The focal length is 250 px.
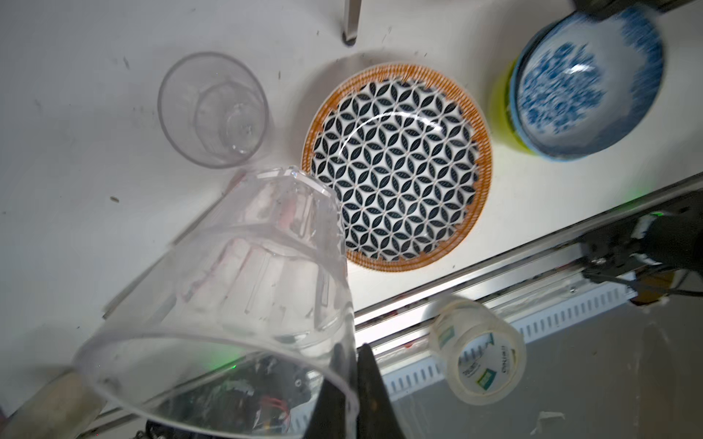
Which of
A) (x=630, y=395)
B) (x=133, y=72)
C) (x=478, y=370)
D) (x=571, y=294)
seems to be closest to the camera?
(x=133, y=72)

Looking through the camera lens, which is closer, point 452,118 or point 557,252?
point 452,118

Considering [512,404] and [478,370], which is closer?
[478,370]

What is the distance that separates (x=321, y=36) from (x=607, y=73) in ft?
0.981

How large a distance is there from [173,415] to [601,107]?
414mm

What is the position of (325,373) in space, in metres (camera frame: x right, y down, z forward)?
(-0.008, 0.047, 0.077)

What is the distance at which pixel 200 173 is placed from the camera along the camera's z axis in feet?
0.935

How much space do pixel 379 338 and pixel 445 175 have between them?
0.218 m

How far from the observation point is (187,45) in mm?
267

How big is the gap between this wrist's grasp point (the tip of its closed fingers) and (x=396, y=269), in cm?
19.2

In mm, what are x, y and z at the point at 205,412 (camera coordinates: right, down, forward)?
(-77, 99, 132)

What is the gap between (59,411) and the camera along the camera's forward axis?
10.19 inches

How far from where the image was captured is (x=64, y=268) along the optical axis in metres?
0.281

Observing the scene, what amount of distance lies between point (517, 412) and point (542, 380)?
5.9 centimetres

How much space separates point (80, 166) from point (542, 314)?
0.610 metres

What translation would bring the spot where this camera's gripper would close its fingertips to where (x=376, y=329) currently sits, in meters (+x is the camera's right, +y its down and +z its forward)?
(0.037, 0.094, 0.239)

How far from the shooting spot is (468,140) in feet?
0.886

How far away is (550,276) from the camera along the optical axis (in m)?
0.351

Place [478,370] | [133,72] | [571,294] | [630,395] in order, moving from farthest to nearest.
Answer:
[630,395] → [571,294] → [478,370] → [133,72]

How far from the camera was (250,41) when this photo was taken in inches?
10.76

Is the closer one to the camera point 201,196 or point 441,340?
point 201,196

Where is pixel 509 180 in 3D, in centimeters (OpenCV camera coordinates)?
(21.1, -4.2, 32.7)

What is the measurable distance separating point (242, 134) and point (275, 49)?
3.81 inches

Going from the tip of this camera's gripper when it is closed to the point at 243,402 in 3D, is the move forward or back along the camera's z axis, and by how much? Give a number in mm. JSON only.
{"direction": "forward", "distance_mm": 54}

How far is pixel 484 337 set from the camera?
348 millimetres

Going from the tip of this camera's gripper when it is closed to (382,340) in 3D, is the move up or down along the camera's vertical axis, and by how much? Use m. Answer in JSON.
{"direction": "down", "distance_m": 0.111}

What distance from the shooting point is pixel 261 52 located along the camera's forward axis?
0.276 meters
